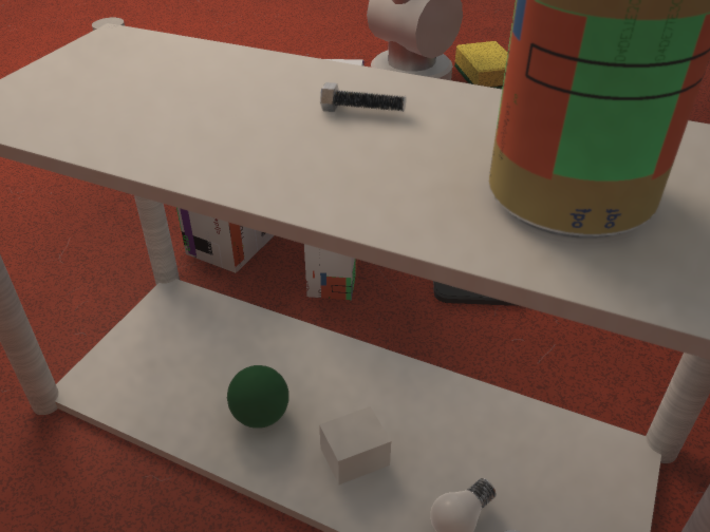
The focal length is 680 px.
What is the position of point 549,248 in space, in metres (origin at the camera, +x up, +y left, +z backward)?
(0.007, -0.073, -0.261)

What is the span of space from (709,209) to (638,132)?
7.0 centimetres

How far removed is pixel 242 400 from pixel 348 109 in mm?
207

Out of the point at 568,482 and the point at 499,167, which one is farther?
the point at 568,482

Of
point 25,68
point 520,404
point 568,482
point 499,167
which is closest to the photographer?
point 499,167

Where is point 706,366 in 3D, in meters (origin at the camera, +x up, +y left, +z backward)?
(-0.058, -0.201, -0.404)

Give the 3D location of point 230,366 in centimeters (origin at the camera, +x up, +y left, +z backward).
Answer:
(-7.7, 9.5, -51.4)

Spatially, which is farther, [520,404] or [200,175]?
[520,404]

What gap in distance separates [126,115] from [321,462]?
0.253 m

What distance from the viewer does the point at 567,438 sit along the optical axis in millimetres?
468

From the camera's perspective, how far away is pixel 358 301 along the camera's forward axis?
583mm

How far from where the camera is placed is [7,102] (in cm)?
36.0

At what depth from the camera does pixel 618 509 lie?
428 mm

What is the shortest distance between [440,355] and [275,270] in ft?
0.565

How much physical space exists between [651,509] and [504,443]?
93 mm

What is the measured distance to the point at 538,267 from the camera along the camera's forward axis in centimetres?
25.3

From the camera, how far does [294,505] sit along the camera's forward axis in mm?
426

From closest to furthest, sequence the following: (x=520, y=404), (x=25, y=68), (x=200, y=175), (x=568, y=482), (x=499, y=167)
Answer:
(x=499, y=167)
(x=200, y=175)
(x=25, y=68)
(x=568, y=482)
(x=520, y=404)

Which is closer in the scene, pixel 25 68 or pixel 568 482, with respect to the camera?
pixel 25 68

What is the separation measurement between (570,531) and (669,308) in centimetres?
23.2

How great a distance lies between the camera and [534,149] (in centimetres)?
24.9

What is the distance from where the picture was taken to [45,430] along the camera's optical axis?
0.477 meters

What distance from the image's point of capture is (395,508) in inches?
16.76
